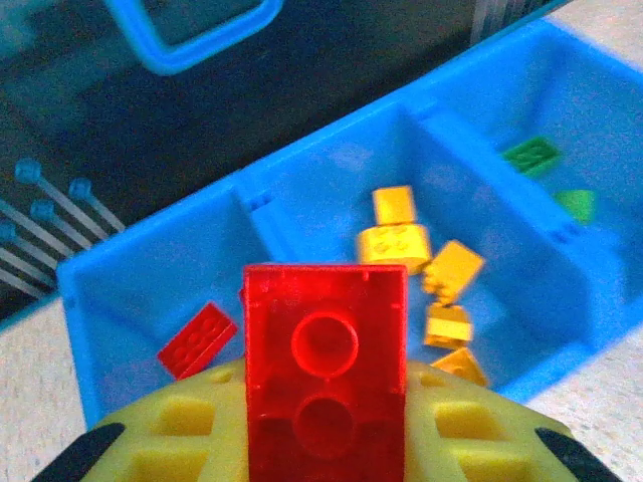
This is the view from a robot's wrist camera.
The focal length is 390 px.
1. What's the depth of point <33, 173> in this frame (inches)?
About 12.8 inches.
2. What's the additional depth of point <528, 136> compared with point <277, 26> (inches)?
About 2.3 inches.
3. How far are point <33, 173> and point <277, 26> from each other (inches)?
About 9.8 inches.
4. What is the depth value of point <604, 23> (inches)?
About 19.5 inches.
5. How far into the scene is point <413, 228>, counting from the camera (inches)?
About 13.3 inches.
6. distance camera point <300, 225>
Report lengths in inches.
About 14.6 inches.
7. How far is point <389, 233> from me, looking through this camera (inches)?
About 13.3 inches.
